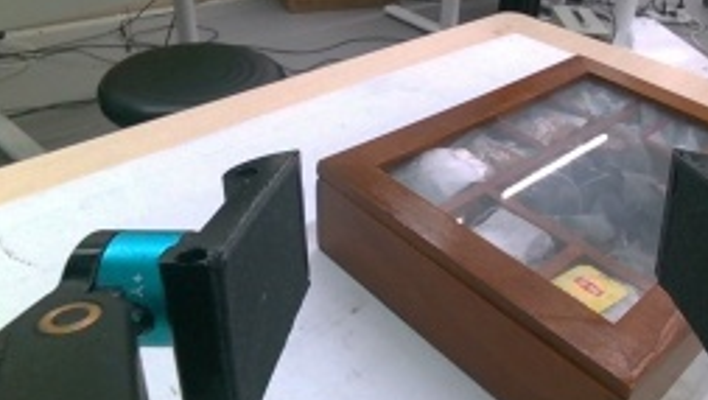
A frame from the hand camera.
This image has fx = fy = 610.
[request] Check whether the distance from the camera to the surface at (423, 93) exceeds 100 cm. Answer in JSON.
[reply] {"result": false}
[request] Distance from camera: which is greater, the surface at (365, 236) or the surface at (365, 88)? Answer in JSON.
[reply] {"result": "surface at (365, 88)"}
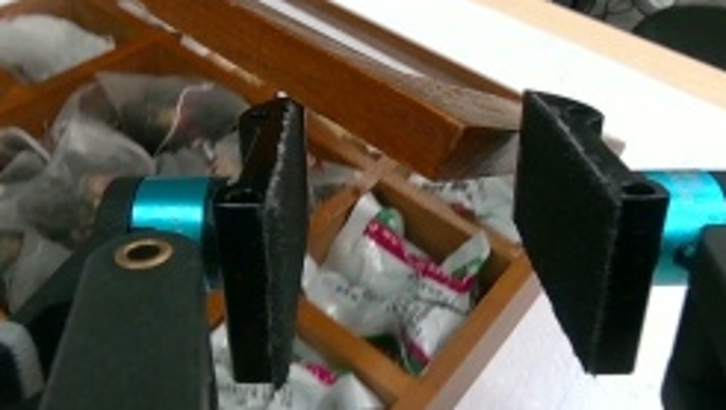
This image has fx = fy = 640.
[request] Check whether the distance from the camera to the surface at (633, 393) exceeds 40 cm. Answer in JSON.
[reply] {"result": false}
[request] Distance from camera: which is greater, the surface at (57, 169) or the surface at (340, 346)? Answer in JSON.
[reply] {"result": "surface at (57, 169)"}
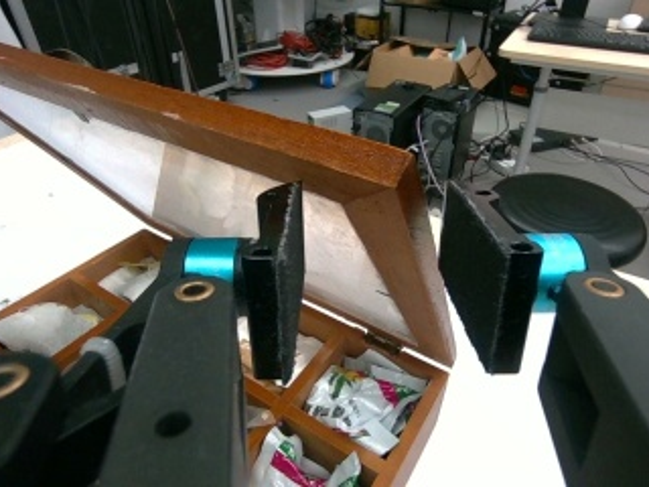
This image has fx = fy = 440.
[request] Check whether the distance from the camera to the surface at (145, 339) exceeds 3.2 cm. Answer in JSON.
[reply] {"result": true}
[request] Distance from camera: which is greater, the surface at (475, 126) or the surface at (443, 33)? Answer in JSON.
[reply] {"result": "surface at (443, 33)"}
